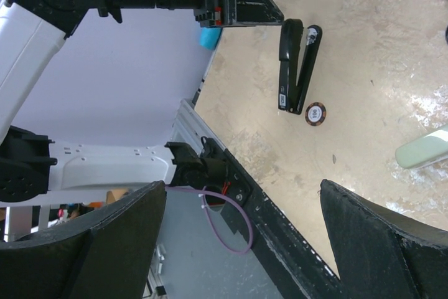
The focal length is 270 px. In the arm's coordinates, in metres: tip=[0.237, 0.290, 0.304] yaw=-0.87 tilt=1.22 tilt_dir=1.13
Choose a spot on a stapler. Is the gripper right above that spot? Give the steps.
Stapler: at (294, 85)
Going straight down, the gripper lands at: (417, 205)
Gap right in the picture ≈ -0.145 m
Gap up in the picture ≈ 0.200 m
Picture right, in the arm's axes = (cos(yaw), sin(yaw)) = (cos(-0.87), sin(-0.87)) = (0.645, -0.764)
Picture up, in the arm's axes = (-sin(yaw), cos(yaw)) = (0.764, 0.645)
Move = gap right · picture right + gap up · picture up = -0.145 · (0.645, -0.764) + 0.200 · (0.764, 0.645) = (0.059, 0.240) m
Goal = tip + move = (0.237, 0.290) + (0.059, 0.240) = (0.296, 0.530) m
Length of the move = √(0.059² + 0.240²) = 0.247 m
Lined up (within 0.02 m)? 0.247 ≥ 0.02, so no
